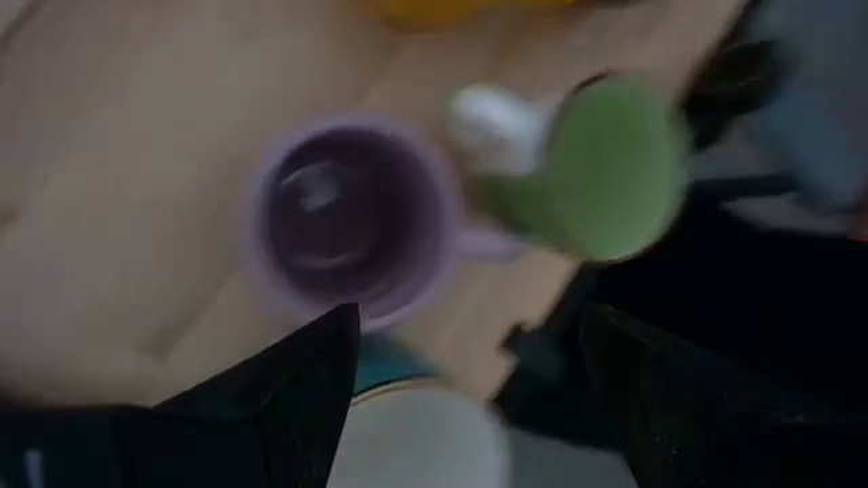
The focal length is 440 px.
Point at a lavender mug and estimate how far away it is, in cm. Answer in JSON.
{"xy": [360, 236], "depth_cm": 18.2}
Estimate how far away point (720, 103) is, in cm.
32.2
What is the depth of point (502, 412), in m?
0.329
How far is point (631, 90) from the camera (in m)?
0.211
